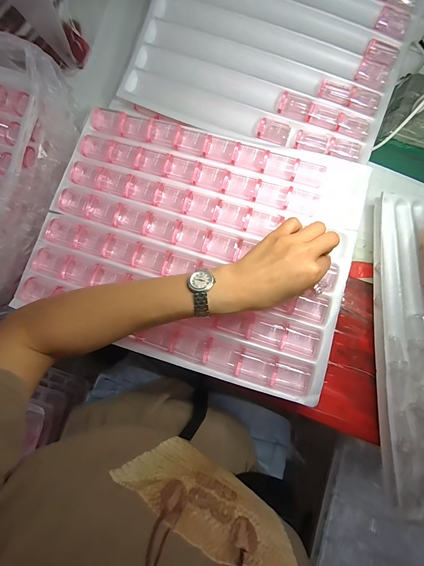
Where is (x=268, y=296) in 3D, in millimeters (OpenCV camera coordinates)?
(55, 12, 267)

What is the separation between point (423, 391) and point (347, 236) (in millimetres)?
206

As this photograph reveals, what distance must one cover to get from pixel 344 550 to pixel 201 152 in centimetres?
83.8

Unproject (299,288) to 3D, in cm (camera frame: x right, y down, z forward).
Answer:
(8.5, 0.4, 26.2)

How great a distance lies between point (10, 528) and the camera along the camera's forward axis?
0.588ft

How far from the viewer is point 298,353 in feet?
1.070

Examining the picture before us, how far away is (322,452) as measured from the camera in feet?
2.955

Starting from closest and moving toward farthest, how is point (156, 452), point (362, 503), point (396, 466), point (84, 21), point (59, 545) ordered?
point (59, 545)
point (156, 452)
point (396, 466)
point (84, 21)
point (362, 503)

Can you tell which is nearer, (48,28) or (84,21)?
(48,28)

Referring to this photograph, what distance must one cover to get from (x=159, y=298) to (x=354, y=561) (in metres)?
0.748

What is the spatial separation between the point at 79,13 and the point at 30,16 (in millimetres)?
103

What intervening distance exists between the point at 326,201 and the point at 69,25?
0.501m

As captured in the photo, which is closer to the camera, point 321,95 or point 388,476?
point 388,476

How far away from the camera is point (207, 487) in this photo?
26.6cm

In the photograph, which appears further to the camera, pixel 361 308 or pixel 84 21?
pixel 84 21

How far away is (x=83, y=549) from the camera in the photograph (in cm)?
18.7

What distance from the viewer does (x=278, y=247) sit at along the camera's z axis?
27.0 centimetres

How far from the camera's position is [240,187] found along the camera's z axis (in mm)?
353

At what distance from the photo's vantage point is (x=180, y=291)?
0.261 meters

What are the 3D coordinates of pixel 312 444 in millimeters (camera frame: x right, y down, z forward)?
(331, 523, 931)

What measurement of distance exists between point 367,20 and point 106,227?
51.8 centimetres

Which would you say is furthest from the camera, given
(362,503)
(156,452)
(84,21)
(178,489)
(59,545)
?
(362,503)

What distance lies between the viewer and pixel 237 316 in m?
0.332
